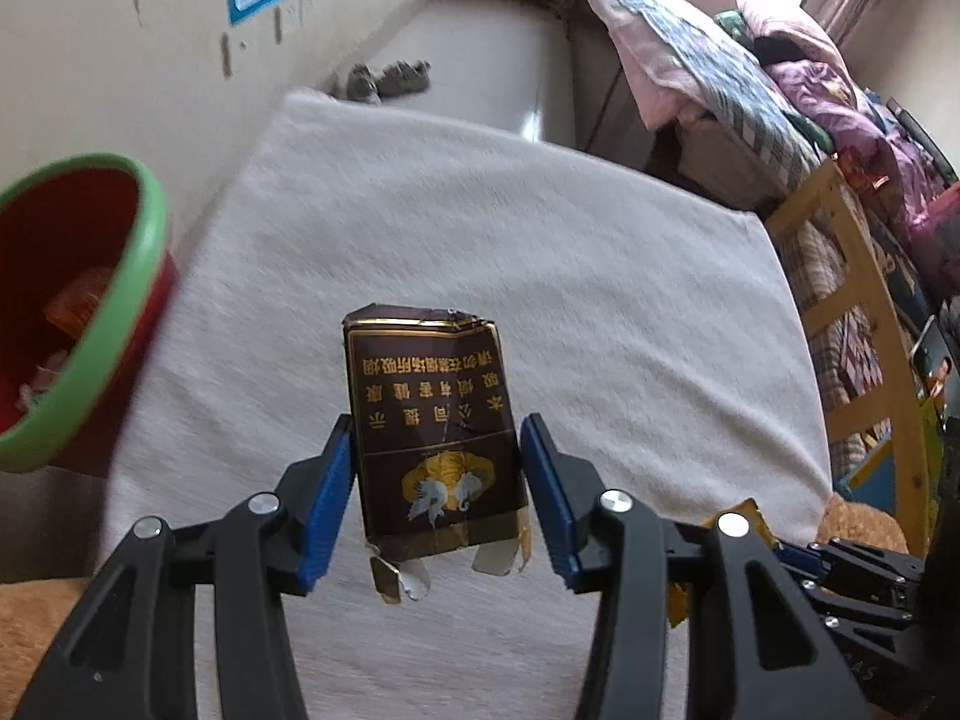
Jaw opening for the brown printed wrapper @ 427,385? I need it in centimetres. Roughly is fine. 5 cm.
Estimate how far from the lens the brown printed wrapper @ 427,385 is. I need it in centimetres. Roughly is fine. 12 cm.
